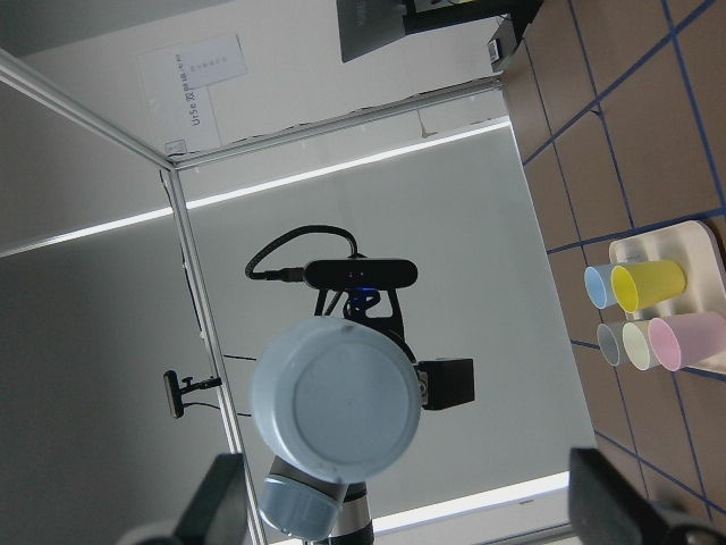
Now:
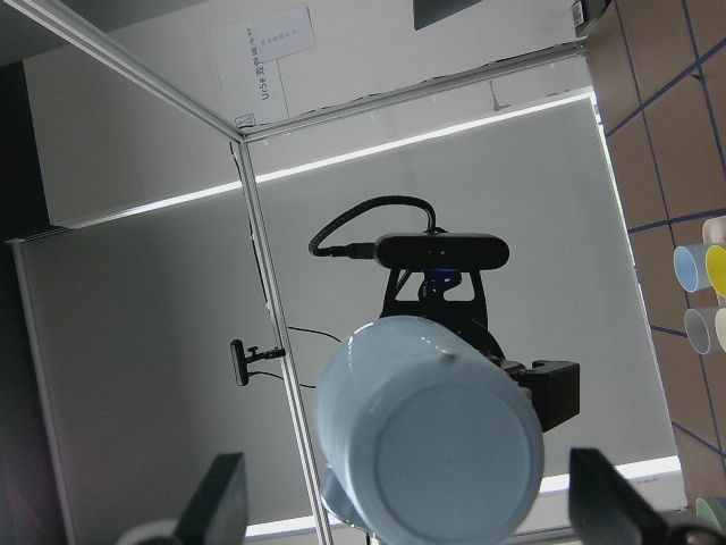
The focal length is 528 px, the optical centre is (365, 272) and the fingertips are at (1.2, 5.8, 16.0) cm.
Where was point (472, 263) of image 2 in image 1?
[388, 283]
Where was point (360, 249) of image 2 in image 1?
[291, 273]
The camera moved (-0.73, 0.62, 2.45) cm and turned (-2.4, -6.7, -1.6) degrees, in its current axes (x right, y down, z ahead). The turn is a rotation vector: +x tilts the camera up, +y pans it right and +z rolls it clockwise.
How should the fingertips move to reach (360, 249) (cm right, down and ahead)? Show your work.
Match in image 1: (291, 273)
Lens distortion: small, but there's too little parallax to triangulate reliably
Depth by eye ≈ 36.5 cm
Right of the camera = (x − centre x) × depth ÷ focal length = (360 − 365) × 36.5 ÷ 528 = -0.3 cm
Down from the camera = (y − centre y) × depth ÷ focal length = (249 − 272) × 36.5 ÷ 528 = -1.6 cm
Offset = (right, down, depth) − fingertips = (-0.3, -1.6, 36.5) − (1.2, 5.8, 16.0) = (-1.5, -7.4, 20.5) cm
Between the fingers? no
